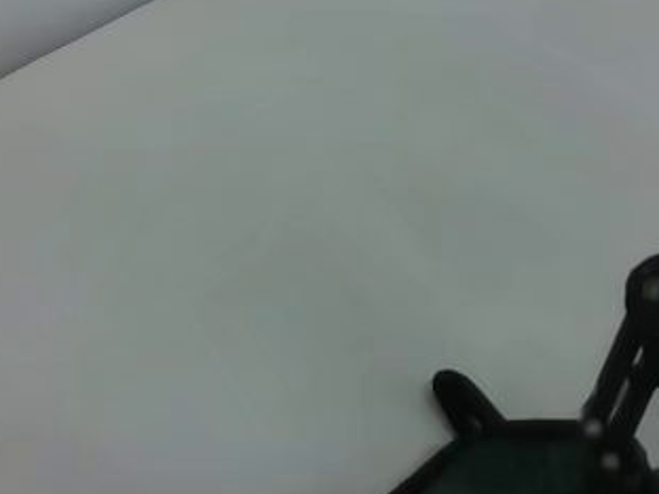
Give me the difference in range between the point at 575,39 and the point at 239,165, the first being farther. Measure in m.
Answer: About 0.172 m.
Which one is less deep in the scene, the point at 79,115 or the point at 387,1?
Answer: The point at 79,115.
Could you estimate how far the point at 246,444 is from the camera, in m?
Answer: About 0.423 m.
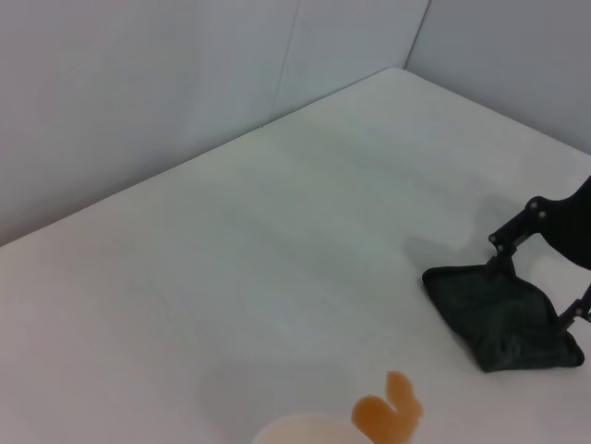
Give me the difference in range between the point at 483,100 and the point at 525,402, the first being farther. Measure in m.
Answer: About 0.489 m.
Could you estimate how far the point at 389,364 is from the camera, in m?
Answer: About 0.425 m.
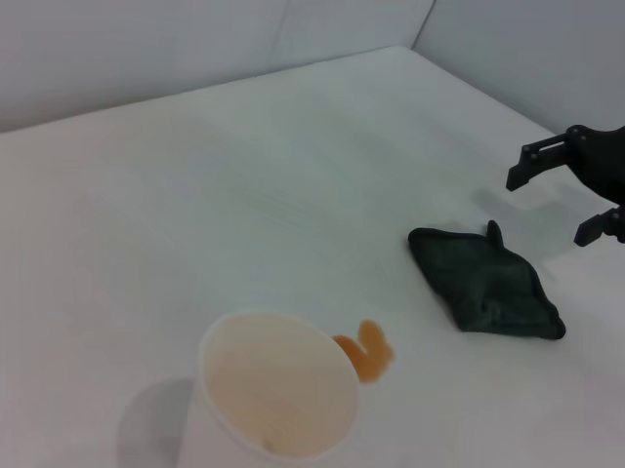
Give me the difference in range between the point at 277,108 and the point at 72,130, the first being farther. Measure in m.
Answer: About 0.156 m.
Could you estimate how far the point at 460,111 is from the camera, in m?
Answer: About 0.815 m.
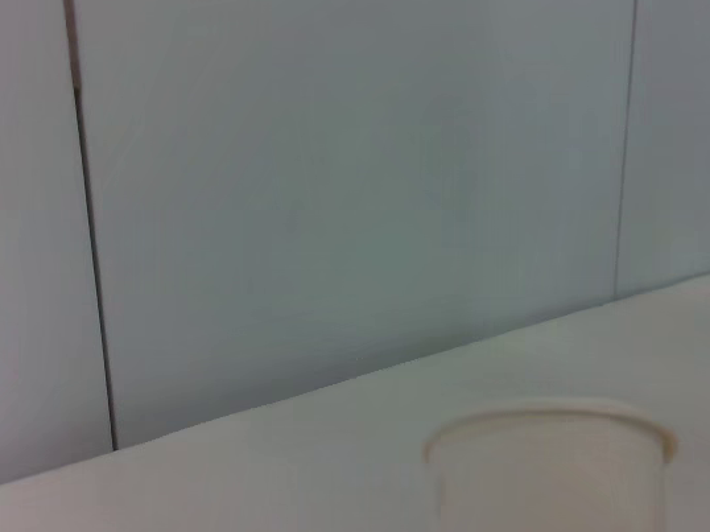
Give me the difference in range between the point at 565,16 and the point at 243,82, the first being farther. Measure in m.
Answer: About 0.113 m.
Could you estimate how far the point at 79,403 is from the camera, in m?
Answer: About 0.398 m.
